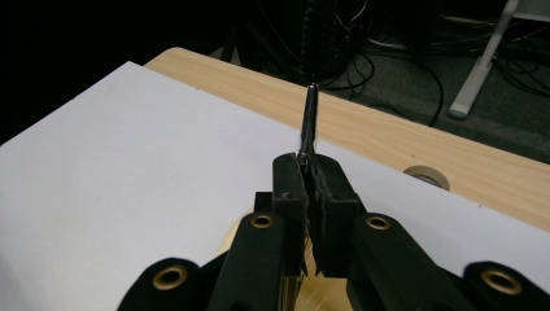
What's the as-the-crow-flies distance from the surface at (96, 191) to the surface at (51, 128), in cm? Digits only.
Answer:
19.0
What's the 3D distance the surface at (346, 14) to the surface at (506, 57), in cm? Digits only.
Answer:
76.0
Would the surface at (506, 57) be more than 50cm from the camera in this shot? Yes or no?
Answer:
Yes
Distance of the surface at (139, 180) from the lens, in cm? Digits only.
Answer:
34.9
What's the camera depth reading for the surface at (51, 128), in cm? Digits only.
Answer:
44.9
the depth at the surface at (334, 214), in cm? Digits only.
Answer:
7.4
